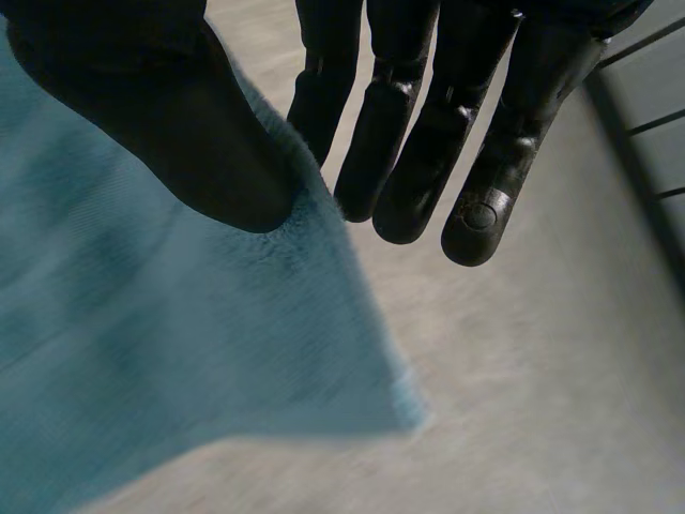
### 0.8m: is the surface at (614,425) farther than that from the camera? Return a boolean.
true

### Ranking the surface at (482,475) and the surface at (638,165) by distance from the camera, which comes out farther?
the surface at (638,165)

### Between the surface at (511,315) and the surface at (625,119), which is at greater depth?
the surface at (625,119)

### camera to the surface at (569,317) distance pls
roughly 1.037m

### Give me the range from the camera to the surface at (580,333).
roughly 1.050m

